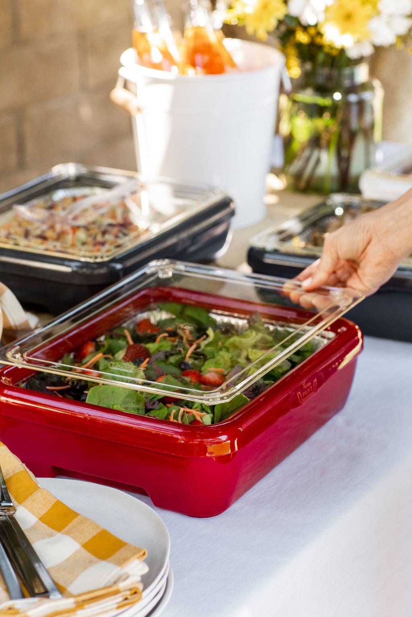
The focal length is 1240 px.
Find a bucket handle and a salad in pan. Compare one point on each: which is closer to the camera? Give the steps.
Bucket handle: pixel (137, 124), depth ≈ 215.7 cm
Salad in pan: pixel (173, 364), depth ≈ 147.3 cm
Comparison: 147.3 < 215.7
Closer: salad in pan
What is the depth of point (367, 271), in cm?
169.1
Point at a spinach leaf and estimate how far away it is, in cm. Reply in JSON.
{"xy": [116, 399], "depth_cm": 140.9}
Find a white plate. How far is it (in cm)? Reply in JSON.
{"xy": [118, 521], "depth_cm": 131.2}
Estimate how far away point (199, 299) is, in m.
1.646
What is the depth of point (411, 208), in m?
1.651
